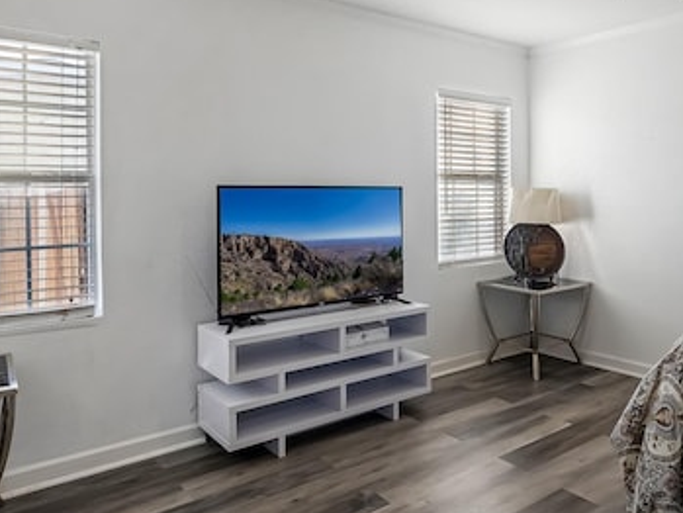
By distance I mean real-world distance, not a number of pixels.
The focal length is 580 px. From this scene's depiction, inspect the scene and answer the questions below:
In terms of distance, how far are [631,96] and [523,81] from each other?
0.97 m

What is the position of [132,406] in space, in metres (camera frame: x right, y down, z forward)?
(-1.02, 0.72, 3.09)

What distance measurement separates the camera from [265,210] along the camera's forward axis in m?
3.19

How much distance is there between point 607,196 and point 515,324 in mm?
1267

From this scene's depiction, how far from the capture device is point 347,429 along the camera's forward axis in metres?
3.35

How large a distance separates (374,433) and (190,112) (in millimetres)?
2001

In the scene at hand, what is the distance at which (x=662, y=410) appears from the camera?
6.81 feet

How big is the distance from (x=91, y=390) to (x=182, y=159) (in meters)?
1.20

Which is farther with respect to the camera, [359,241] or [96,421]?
[359,241]

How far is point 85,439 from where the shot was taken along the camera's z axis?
2977mm

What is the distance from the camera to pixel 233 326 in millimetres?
3136

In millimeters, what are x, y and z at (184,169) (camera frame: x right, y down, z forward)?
(-808, -471, 3122)

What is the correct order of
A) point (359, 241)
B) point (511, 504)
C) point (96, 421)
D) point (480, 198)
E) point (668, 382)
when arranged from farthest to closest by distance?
point (480, 198) > point (359, 241) > point (96, 421) > point (511, 504) > point (668, 382)

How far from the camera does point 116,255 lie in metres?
2.98

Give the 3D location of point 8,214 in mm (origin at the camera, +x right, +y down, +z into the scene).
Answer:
(-1467, -204, 2762)

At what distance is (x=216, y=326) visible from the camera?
318 centimetres

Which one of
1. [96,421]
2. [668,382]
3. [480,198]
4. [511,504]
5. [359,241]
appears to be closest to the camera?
[668,382]

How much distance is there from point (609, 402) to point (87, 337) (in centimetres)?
300

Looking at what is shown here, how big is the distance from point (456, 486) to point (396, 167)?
2071 millimetres

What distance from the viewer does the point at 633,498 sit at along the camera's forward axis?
2.22m

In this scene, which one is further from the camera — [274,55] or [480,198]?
[480,198]

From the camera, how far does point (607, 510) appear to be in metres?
2.39

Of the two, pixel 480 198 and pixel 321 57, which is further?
pixel 480 198
